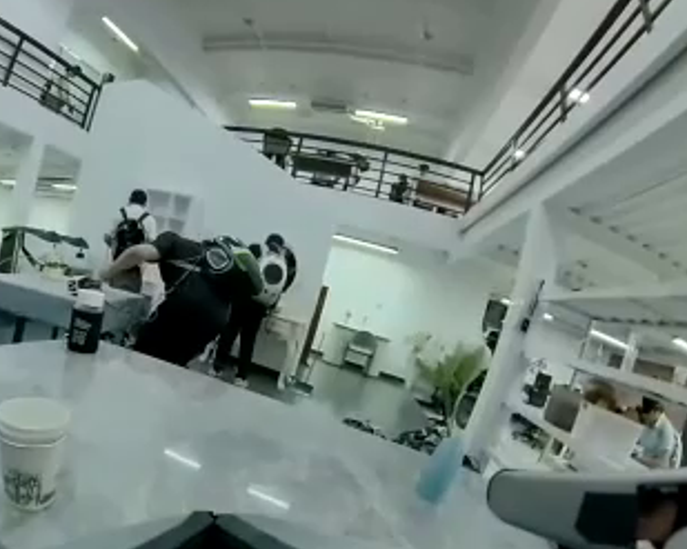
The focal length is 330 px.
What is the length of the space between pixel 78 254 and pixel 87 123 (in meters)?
2.312

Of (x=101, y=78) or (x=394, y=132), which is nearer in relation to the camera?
(x=101, y=78)

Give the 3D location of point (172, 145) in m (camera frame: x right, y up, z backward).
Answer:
(-2.126, 1.824, -4.074)

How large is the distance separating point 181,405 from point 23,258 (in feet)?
12.758

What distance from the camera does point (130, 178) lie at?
3960mm

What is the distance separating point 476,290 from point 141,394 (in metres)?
6.458

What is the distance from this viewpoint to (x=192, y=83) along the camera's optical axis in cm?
697.8

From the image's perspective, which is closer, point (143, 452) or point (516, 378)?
point (143, 452)

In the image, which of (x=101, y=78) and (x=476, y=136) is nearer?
(x=101, y=78)

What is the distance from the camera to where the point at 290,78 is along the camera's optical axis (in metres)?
7.937

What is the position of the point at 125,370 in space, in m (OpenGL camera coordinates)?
(-0.488, -0.209, -0.633)

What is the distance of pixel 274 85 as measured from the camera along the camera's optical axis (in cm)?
820.5

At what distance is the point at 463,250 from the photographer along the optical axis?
17.977 feet

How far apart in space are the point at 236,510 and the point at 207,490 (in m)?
0.050

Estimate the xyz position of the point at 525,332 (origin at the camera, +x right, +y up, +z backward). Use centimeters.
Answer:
(156.5, -42.7, -291.4)

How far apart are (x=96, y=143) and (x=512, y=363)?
576.4 cm

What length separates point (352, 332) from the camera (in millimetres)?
5973

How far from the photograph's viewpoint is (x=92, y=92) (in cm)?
422.5

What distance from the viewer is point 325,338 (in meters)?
5.932

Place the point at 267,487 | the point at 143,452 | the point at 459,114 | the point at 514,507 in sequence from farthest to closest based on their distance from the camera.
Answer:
the point at 459,114 → the point at 267,487 → the point at 143,452 → the point at 514,507

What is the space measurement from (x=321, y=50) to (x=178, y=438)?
323.34 inches

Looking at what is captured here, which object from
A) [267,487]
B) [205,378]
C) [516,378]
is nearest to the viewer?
[267,487]

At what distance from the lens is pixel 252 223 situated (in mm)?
4021
